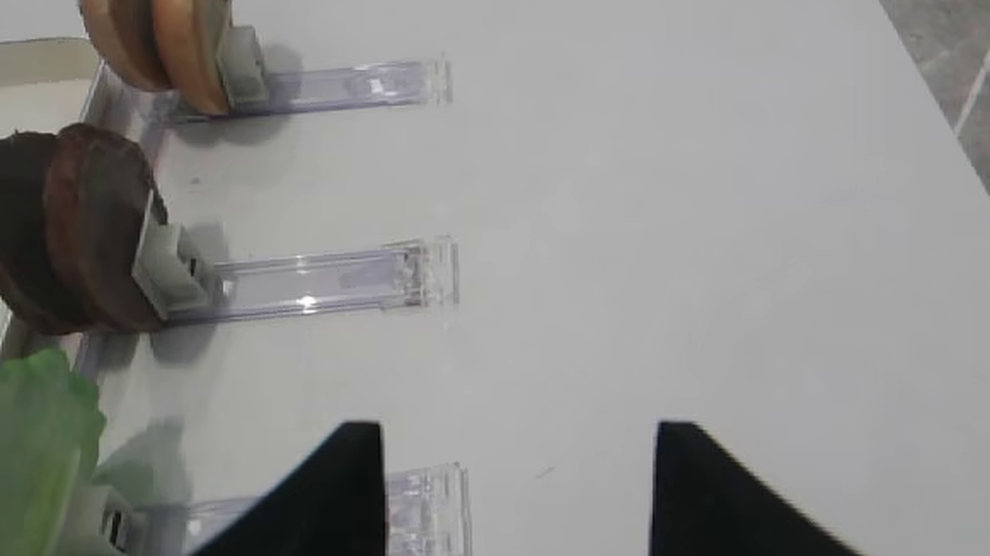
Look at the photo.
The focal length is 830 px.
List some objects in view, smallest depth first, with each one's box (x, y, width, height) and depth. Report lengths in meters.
- brown burger patty: [44, 125, 123, 206]; 0.343 m
- clear plastic rail: [167, 237, 291, 89]; 0.411 m
- clear plastic rail: [131, 58, 321, 67]; 0.500 m

